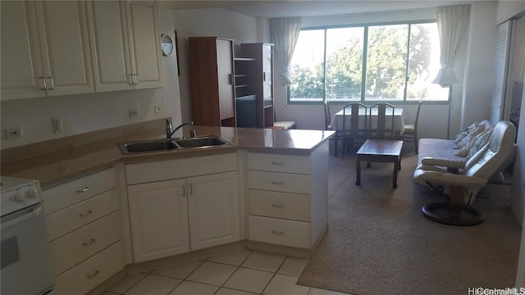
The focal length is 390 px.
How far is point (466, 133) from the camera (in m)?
5.184
